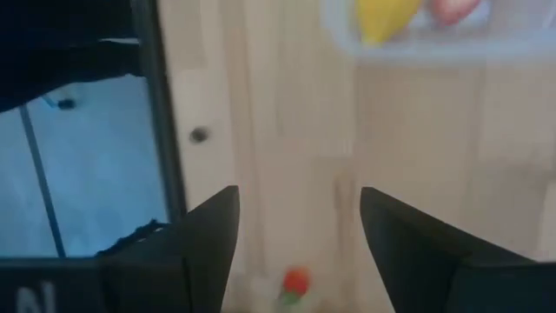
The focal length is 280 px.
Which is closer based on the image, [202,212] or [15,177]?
[202,212]

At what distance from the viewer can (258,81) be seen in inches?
9.80

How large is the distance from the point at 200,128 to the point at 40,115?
135.8cm

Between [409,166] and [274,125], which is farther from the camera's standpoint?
[274,125]

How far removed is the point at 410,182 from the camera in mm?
233

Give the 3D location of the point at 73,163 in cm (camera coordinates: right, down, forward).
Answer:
(-91.7, 4.1, 124.8)

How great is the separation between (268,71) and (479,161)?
0.185 metres

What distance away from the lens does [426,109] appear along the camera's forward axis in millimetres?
220

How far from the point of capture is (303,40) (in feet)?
0.770

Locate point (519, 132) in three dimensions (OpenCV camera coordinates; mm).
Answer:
(180, -17, 206)

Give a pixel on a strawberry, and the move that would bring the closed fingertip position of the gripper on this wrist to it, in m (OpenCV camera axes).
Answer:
[295, 280], offset (0.008, 0.105, 0.166)

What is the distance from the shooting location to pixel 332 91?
235mm

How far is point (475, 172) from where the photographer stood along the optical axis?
216 mm

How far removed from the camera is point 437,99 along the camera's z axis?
8.53 inches

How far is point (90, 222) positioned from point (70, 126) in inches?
17.74

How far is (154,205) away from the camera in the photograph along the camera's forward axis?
46.00 inches

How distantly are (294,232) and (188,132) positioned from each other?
0.486 ft

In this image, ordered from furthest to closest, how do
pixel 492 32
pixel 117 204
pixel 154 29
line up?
pixel 117 204 > pixel 154 29 > pixel 492 32
